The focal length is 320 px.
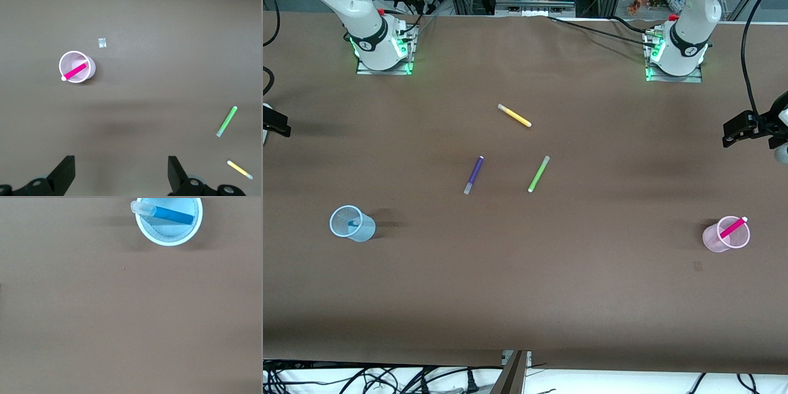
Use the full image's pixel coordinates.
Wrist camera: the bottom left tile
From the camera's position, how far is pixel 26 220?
1.858 feet

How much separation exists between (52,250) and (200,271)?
251 millimetres

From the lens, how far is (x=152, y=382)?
609 millimetres

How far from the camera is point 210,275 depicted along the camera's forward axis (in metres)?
0.54

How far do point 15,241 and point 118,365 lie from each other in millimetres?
278

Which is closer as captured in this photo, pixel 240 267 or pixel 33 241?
pixel 240 267

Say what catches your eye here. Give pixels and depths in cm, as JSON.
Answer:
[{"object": "blue marker", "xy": [168, 215], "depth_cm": 46.5}]

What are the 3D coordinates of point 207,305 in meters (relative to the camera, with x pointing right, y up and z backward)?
(0.136, -0.017, -0.555)

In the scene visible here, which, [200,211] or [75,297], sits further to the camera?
[75,297]

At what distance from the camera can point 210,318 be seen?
560 millimetres

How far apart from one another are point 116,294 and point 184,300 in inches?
4.66

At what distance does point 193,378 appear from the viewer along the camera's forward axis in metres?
0.59

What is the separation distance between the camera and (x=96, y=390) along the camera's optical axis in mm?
631

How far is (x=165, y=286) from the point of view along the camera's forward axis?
21.96 inches

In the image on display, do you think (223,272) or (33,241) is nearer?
(223,272)

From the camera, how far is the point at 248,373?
57.5 cm

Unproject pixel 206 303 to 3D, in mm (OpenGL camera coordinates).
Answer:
(133, -14, -554)

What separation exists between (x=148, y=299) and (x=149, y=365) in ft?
0.42
